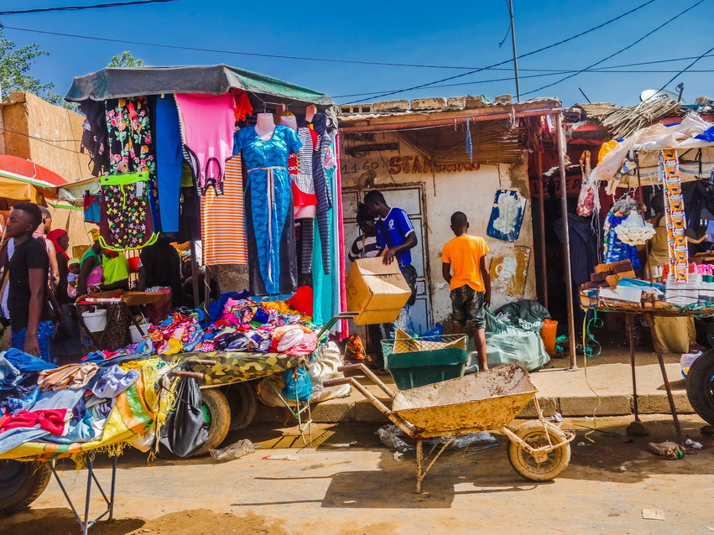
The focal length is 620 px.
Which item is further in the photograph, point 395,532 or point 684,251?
point 684,251

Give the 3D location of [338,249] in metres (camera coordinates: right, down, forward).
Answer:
(-0.21, -0.21, 7.19)

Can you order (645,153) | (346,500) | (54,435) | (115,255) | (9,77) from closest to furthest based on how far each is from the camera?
(54,435) → (346,500) → (645,153) → (115,255) → (9,77)

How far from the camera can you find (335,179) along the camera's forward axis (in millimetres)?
7250

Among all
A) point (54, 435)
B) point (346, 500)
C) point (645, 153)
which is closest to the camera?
point (54, 435)

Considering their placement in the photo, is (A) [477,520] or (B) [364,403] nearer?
(A) [477,520]

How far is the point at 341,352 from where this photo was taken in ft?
27.7

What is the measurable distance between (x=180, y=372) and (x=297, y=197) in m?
2.95

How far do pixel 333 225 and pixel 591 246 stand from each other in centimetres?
460

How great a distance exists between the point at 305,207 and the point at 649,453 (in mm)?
4049

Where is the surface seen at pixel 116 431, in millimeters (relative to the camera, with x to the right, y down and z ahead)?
(-1512, 1030, 3886)

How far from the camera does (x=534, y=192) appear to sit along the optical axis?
1029 centimetres

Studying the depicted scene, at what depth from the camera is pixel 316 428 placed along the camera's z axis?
6836 millimetres

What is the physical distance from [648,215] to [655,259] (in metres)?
1.25

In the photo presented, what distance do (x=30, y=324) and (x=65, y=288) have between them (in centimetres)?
231

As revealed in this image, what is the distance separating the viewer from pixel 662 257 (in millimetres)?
8347

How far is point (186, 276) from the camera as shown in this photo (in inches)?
354

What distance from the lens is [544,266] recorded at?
8.92 metres

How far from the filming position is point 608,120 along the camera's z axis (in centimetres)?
922

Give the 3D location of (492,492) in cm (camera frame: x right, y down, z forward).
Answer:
(101, 169, 470)

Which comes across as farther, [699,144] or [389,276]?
[389,276]

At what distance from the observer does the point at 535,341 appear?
806 cm

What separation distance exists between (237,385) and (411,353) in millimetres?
2045
